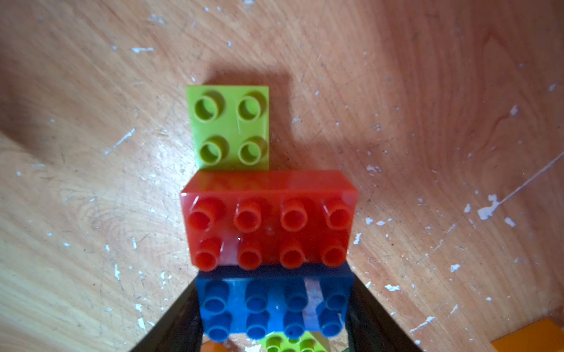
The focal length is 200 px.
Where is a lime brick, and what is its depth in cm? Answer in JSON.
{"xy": [228, 110], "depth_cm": 7.8}
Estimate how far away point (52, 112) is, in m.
0.093
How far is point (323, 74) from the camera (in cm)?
9.3
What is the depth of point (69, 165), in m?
0.103
